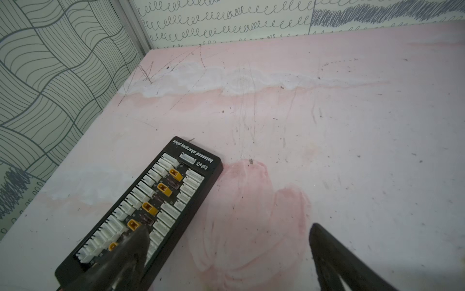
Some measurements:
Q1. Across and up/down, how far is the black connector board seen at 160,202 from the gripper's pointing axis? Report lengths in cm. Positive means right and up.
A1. [-6.3, -2.6]

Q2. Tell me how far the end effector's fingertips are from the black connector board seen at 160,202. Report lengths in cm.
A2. 8.2

